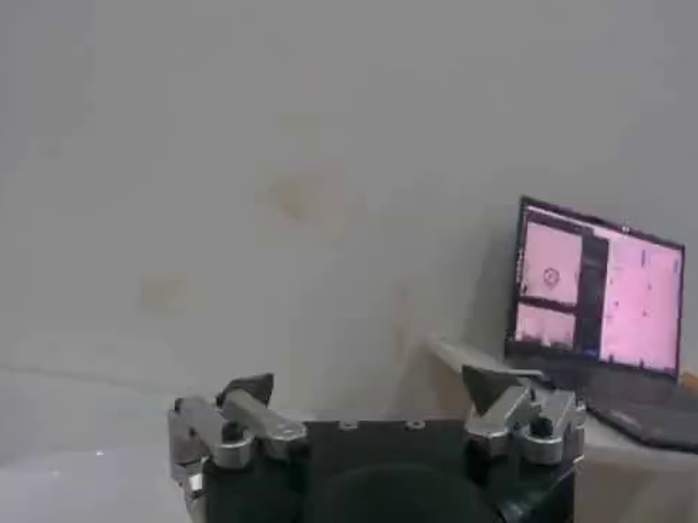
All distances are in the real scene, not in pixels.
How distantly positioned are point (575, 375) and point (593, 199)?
13.63 inches

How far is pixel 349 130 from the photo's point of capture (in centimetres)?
71.1

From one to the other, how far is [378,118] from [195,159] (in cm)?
28.2

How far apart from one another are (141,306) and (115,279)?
0.052 m

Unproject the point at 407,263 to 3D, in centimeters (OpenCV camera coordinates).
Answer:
(9.5, 0.4, 75.5)

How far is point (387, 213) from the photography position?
2.424 ft

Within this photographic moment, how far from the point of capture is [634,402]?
0.575 metres

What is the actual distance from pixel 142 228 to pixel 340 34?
1.326 feet

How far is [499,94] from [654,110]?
318mm

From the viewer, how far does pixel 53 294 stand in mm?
638

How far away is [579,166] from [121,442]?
2.671ft

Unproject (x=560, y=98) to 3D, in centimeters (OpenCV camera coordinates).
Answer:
(36.1, -27.7, 78.9)

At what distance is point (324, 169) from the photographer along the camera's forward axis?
27.89 inches

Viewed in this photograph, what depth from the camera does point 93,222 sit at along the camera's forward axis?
641 mm

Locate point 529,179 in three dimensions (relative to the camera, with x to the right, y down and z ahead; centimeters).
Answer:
(30.8, -13.9, 79.1)

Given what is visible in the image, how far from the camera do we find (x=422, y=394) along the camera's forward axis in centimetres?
78.3

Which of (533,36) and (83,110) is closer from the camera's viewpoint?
(83,110)

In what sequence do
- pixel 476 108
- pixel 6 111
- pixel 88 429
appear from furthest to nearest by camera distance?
pixel 476 108, pixel 6 111, pixel 88 429

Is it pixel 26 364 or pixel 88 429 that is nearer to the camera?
pixel 88 429

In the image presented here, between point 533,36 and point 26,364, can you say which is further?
point 533,36

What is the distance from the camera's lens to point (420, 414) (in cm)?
78.4

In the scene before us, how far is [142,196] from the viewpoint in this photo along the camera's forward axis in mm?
653

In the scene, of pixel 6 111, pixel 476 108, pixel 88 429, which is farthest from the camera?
pixel 476 108
